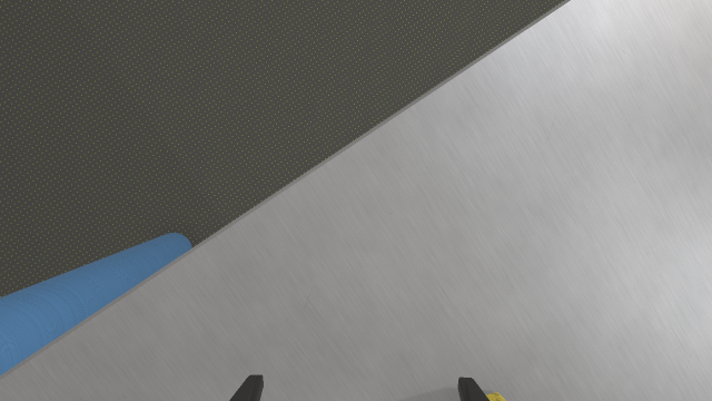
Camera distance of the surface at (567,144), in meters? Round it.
Around 0.28 meters.

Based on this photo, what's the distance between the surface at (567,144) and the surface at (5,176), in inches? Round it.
Around 48 inches.

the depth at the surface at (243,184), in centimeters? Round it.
Around 113 centimeters.

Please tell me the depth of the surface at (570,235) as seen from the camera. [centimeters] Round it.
Around 28 centimeters.

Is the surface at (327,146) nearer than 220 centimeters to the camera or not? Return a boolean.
True

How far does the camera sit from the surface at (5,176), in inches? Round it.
Around 41 inches.

